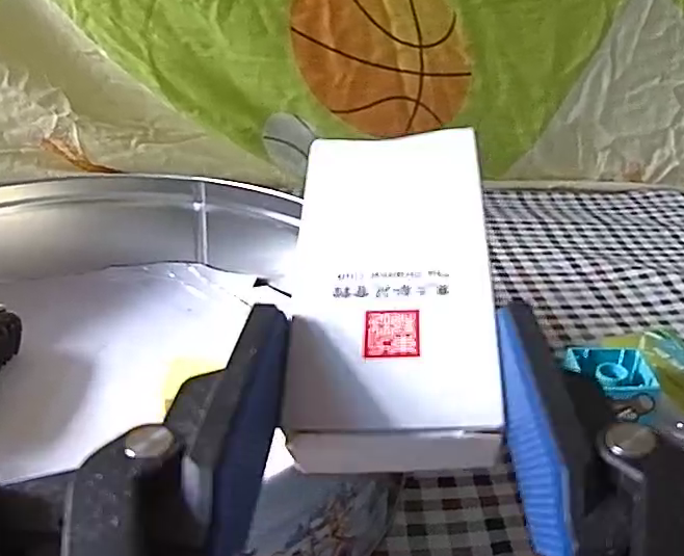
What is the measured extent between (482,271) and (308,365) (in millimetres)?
39

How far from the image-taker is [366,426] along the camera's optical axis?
0.11m

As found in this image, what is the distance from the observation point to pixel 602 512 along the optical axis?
74mm

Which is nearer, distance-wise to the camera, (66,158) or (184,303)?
(184,303)

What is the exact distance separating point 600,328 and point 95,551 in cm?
33.0

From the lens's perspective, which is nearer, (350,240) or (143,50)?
(350,240)

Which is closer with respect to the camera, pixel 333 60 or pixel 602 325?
pixel 602 325

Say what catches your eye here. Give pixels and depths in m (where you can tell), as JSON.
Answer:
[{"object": "white box", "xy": [398, 292], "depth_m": 0.126}, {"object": "yellow block", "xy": [190, 370]}, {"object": "round cookie tin", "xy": [14, 209], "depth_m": 0.325}]

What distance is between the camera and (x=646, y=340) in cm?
27.9

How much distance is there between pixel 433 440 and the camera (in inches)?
4.35

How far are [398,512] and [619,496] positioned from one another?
0.503ft

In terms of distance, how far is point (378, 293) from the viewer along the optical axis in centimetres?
12.6

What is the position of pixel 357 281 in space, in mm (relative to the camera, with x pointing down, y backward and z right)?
(1, -129, 3)

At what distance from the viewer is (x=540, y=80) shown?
0.52 m

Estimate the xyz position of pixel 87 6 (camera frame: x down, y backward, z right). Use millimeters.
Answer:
(-214, -461, -215)

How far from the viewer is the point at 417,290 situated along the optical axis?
0.412ft

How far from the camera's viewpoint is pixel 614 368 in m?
0.23

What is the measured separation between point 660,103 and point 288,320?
21.47 inches
